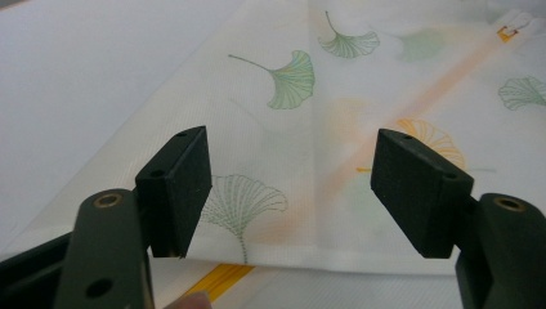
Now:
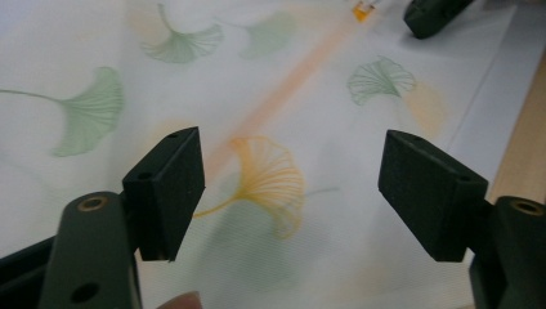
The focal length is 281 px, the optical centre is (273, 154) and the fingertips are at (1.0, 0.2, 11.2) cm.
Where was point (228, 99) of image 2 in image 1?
[390, 90]
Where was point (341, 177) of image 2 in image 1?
[498, 162]
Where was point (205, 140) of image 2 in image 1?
[376, 117]
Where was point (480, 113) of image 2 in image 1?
out of view
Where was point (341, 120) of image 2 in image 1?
[495, 119]
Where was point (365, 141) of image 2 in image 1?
[519, 139]
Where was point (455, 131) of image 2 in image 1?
out of view
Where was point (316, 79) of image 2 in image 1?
[467, 84]
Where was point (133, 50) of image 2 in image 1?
[314, 42]
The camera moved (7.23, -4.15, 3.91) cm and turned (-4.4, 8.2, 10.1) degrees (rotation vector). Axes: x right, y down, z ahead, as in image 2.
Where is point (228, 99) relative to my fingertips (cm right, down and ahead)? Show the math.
In image 1: (390, 90)
Lens distortion: small
Corrected for the turn = (390, 90) rotated by (4.4, -8.2, -10.1) degrees = (333, 55)
Disparity in x = 333 - 228 = 105 px
Pixels from centre = 333 - 273 = 60 px
Depth = (focal length · move right - pixels from centre · move ahead) / disparity = (281 · 7.23 - 60 · 3.91) / 105 = (2031.63 - 234.6) / 105 = 1797.03 / 105 = 17.1 cm
Right of the camera = (x - centre x) · depth / focal length = (228 - 273) · 17.1 / 281 = -2.7 cm
Down from the camera = (y - centre y) · depth / focal length = (99 - 154) · 17.1 / 281 = -3.3 cm
From the fingertips = (right, down, depth) - fingertips = (-2.7, -3.3, 17.1) - (1.0, 0.2, 11.2) = (-3.7, -3.5, 5.9) cm
Would closing now pinch that exact spot? no
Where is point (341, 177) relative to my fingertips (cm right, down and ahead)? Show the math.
In image 1: (498, 162)
Lens distortion: small
Corrected for the turn = (498, 162) rotated by (4.4, -8.2, -10.1) degrees = (436, 108)
Disparity in x = 436 - 341 = 95 px
Pixels from centre = 436 - 273 = 163 px
Depth = (focal length · move right - pixels from centre · move ahead) / disparity = (281 · 7.23 - 163 · 3.91) / 95 = (2031.63 - 637.33) / 95 = 1394.3 / 95 = 14.7 cm
Right of the camera = (x - centre x) · depth / focal length = (341 - 273) · 14.7 / 281 = 3.6 cm
Down from the camera = (y - centre y) · depth / focal length = (177 - 154) · 14.7 / 281 = 1.2 cm
From the fingertips = (right, down, depth) - fingertips = (3.6, 1.2, 14.7) - (1.0, 0.2, 11.2) = (2.6, 1.0, 3.5) cm
Would closing now pinch that exact spot? no
